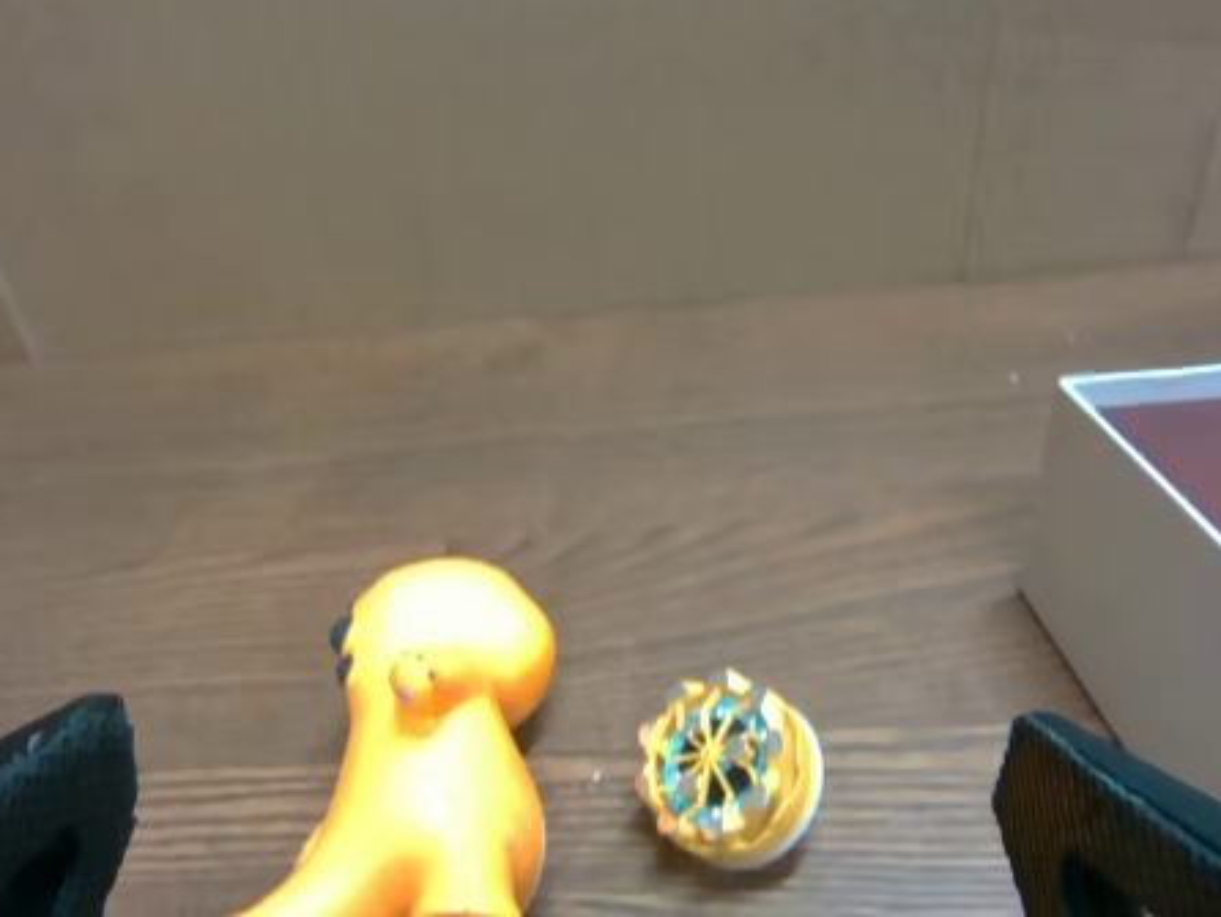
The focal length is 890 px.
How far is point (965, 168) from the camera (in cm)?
55.9
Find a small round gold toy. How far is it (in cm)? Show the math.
Position in the image: (729, 781)
Endpoints: (645, 725), (811, 816)
Size in pixels = sqrt((811 - 645)^2 + (816 - 725)^2) = 189 px
Real size ≈ 5.3 cm
Depth = focal length * real size / size in pixels = 890 * 5.3 / 189 = 25.0 cm
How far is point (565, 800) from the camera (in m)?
0.279
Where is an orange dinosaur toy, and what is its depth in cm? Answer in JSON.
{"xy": [425, 844], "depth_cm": 20.3}
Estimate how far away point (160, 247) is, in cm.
59.6
